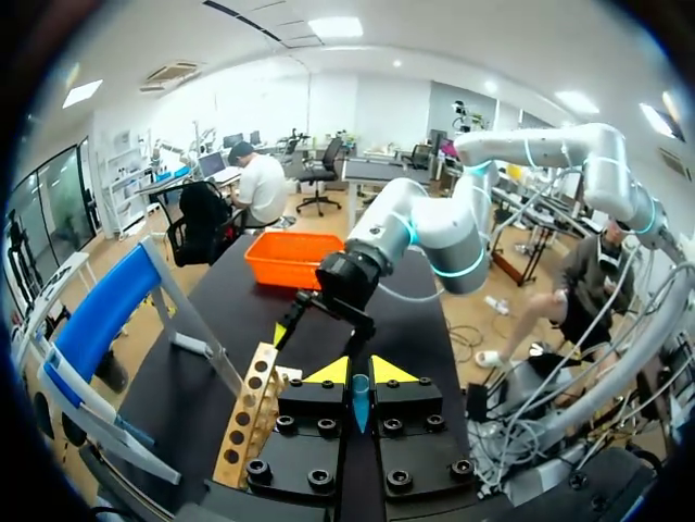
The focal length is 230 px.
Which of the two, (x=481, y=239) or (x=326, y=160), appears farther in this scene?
(x=326, y=160)

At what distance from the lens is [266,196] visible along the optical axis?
1641mm

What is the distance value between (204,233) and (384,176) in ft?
4.66

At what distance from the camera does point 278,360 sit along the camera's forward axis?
41.4 cm

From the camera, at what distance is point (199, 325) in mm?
339

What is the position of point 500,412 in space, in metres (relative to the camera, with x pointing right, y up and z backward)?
(0.708, -0.703, -0.838)

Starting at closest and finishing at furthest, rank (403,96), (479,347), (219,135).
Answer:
(479,347)
(403,96)
(219,135)

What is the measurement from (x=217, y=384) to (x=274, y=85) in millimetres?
5794

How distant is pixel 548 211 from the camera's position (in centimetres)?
180.9

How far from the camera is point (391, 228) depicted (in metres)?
0.36

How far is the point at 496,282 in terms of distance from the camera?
1974 mm

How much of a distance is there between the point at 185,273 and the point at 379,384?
2.38m

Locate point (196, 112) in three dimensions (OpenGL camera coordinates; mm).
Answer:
(-3869, 3801, -3426)

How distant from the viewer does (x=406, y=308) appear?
0.56 meters

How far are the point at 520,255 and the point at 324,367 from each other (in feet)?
10.26

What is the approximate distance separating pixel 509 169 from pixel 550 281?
2.95m

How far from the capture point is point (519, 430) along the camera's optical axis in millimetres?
713

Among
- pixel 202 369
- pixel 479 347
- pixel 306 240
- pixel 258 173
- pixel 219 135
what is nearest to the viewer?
pixel 202 369

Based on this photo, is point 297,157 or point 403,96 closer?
point 297,157

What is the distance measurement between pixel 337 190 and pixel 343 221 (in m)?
1.23

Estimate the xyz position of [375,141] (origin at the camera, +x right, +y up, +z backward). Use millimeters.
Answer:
(356, 2842, -4450)

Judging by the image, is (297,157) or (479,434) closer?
(479,434)

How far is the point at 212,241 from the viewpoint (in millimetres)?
1153
